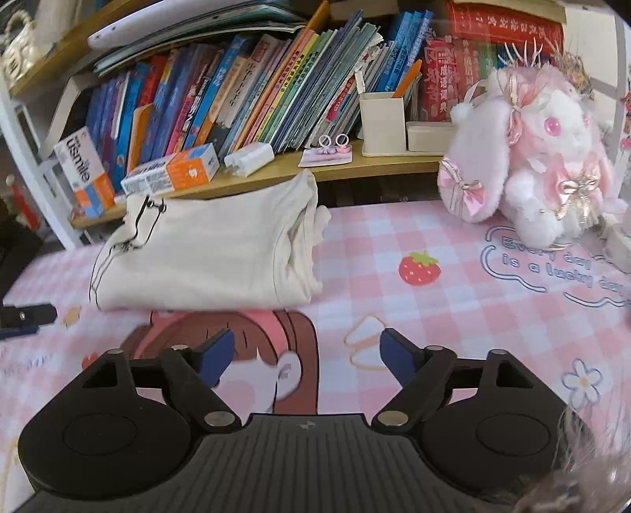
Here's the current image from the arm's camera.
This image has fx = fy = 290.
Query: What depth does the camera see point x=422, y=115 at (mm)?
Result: 320 mm.
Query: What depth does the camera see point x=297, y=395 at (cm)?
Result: 18.3 cm.
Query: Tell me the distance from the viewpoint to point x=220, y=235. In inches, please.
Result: 10.9 in.
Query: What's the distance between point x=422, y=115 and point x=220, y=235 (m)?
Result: 0.284 m.
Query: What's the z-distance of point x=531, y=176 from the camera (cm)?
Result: 20.2 cm.
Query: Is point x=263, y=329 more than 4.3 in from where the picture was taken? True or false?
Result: True.
